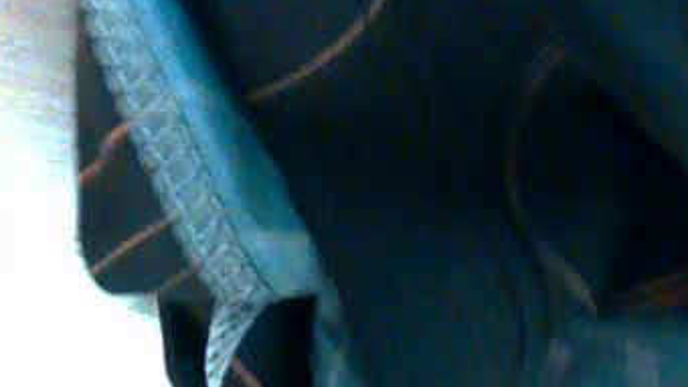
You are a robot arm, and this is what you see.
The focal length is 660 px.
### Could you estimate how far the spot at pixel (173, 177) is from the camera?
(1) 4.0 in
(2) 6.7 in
(1) 4.0 in

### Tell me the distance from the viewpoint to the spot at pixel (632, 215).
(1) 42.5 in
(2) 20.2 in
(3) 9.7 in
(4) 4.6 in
(4) 4.6 in

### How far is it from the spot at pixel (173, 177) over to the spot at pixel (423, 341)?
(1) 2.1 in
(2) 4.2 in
(1) 2.1 in

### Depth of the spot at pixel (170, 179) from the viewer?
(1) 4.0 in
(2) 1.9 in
(1) 4.0 in

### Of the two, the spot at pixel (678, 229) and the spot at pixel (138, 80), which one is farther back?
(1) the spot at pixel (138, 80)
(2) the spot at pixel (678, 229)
(2) the spot at pixel (678, 229)

